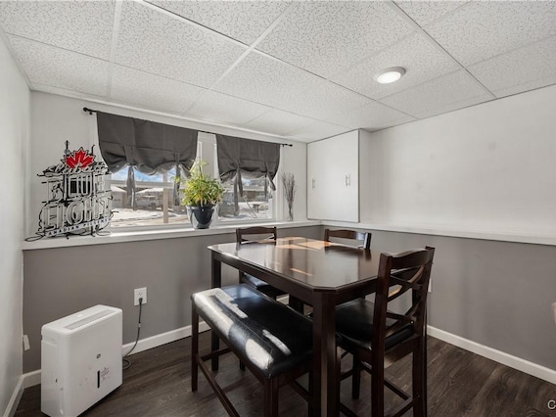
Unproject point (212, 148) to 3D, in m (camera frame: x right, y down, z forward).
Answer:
(-0.73, -0.68, 2.92)

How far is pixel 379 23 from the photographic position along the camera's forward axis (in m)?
1.29

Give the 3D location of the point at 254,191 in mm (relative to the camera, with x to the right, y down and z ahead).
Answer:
(-310, -218, 3329)

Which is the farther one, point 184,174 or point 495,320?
point 184,174

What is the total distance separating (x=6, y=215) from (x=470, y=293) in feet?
10.9

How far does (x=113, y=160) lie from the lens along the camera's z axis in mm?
2270

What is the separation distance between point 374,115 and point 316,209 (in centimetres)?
142

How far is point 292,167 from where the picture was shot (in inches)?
142

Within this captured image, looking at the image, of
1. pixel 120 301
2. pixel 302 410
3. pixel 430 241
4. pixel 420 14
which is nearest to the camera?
pixel 420 14

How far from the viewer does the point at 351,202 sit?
10.3 ft

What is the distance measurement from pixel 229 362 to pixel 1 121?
2075mm

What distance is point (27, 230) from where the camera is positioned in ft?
6.19

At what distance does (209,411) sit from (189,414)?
118 mm

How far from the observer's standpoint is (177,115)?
2530 millimetres

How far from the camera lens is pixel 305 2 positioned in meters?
1.16

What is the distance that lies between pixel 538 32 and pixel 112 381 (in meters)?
3.17

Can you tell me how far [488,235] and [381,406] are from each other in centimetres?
171

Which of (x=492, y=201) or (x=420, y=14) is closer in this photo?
(x=420, y=14)

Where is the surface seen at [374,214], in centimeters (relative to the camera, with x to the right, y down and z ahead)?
(116, 8, 317)

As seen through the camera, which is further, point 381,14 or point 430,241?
point 430,241

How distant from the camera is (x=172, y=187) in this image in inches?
106

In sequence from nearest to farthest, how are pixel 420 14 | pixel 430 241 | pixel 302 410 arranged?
1. pixel 420 14
2. pixel 302 410
3. pixel 430 241

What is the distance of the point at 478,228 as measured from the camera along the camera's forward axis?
7.71ft
